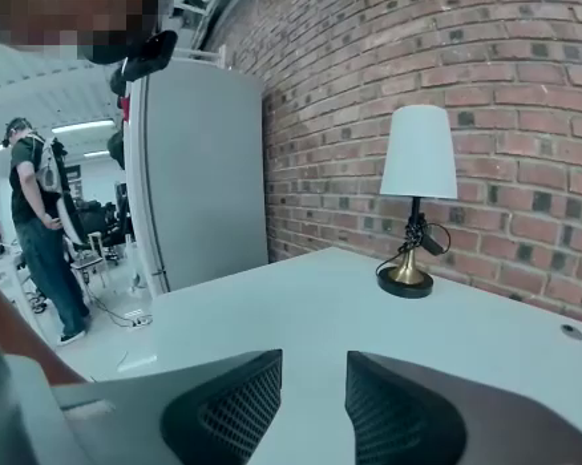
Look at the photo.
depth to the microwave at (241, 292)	Not in view.
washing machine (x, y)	No washing machine in this image.
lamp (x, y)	(415, 193)
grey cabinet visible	True.
